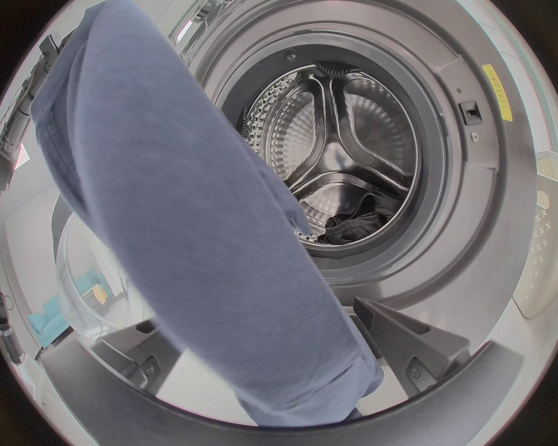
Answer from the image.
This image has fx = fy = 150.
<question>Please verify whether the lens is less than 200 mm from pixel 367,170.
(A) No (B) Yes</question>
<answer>A</answer>
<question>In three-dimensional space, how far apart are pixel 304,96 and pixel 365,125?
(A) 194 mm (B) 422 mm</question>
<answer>A</answer>
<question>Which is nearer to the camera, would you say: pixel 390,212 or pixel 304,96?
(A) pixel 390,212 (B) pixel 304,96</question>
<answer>A</answer>
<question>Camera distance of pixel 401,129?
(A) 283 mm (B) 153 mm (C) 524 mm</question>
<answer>A</answer>
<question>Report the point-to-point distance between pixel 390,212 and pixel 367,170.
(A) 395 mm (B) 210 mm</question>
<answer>B</answer>
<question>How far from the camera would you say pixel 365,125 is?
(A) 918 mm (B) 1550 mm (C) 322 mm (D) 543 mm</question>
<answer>C</answer>
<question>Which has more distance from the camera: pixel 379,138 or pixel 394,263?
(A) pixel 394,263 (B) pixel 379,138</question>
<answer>B</answer>
